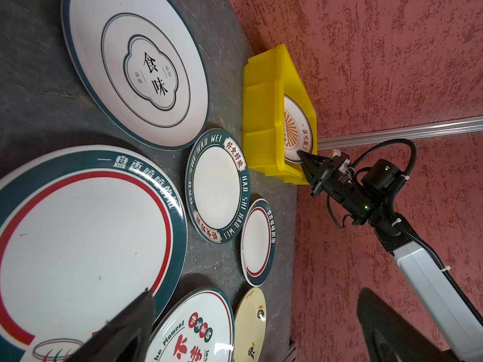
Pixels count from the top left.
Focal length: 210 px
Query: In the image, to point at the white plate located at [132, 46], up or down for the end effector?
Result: up
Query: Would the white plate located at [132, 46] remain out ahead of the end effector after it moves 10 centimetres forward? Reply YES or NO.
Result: YES
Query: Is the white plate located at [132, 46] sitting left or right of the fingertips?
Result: left
